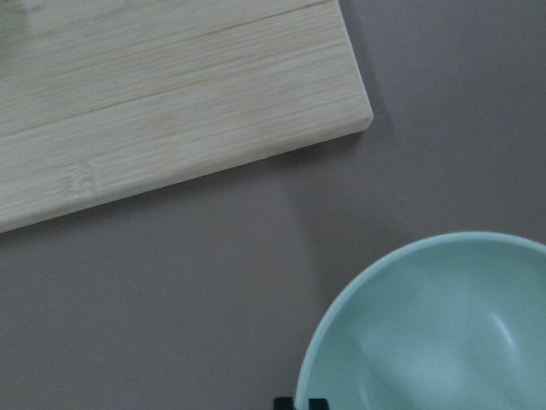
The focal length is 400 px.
> Does point [3, 157] fall at a range of less than 400 mm from the camera? (Y/N)
Y
> Does point [182, 128] fall at a range of less than 100 mm from the camera? (Y/N)
N
> Camera-to-point [91, 120] range?
190 mm
